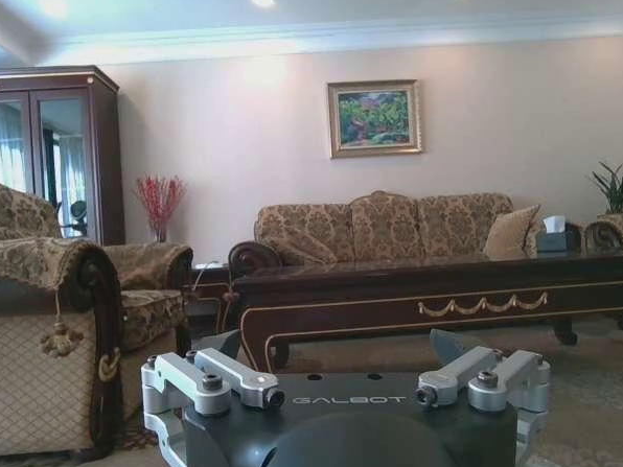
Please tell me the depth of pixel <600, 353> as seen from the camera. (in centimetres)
Looks like 189.8 centimetres.
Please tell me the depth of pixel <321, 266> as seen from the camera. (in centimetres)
Looks like 182.3 centimetres.
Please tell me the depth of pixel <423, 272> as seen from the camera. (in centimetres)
Looks like 135.7 centimetres.
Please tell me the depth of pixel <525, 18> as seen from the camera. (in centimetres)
Looks like 358.5 centimetres.
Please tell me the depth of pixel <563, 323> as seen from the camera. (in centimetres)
Looks like 207.0 centimetres.
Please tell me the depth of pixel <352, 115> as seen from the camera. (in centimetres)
Looks like 352.8 centimetres.
